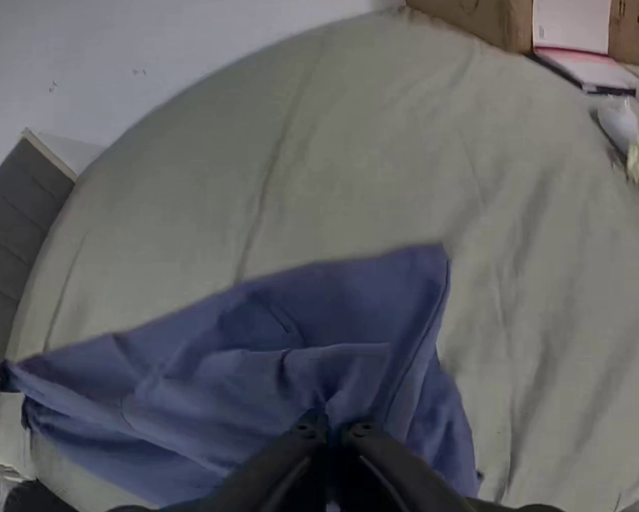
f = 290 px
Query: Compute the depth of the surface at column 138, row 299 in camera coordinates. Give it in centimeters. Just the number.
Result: 31
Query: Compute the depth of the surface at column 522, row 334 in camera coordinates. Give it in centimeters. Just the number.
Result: 16
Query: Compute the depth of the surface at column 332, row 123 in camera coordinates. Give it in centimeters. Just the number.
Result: 36
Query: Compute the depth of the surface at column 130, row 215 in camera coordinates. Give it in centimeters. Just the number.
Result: 44
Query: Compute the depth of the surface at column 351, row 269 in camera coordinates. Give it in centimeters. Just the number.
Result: 22
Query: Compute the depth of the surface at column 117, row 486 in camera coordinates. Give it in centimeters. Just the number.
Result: 18
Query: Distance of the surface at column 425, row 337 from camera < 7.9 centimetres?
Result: Nope.
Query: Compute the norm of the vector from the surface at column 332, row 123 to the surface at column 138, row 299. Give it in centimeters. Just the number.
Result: 33
